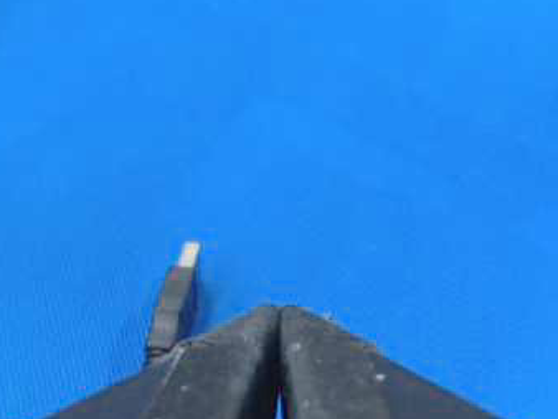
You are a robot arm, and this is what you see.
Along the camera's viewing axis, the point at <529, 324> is 0.305 m out.
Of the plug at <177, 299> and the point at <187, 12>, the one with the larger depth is the point at <187, 12>.
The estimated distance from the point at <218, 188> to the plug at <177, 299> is 0.060 m.
